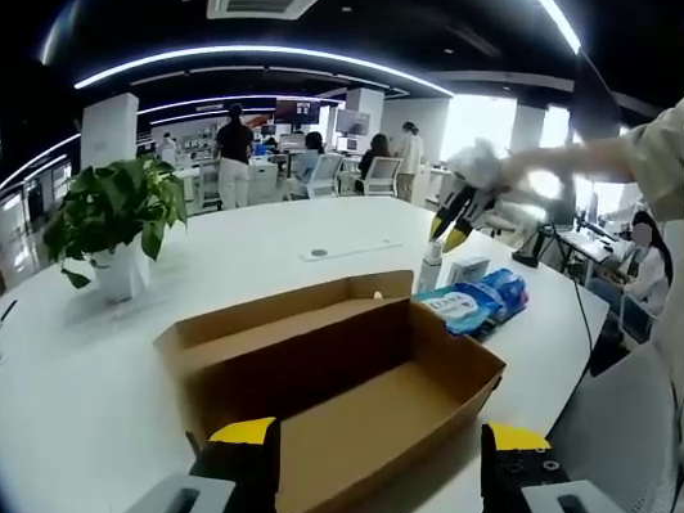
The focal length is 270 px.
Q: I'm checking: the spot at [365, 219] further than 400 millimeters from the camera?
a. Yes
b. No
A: a
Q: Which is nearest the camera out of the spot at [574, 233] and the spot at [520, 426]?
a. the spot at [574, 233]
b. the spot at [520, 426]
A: b
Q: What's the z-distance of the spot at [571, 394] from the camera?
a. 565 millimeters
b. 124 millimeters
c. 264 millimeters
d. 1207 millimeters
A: c
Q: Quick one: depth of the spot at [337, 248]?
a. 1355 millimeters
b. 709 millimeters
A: b
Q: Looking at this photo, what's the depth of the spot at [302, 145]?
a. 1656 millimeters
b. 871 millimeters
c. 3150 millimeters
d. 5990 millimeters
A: c
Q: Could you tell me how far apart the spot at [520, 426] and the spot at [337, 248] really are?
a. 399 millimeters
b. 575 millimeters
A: b
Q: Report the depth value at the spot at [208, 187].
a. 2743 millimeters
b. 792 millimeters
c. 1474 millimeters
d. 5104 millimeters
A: a
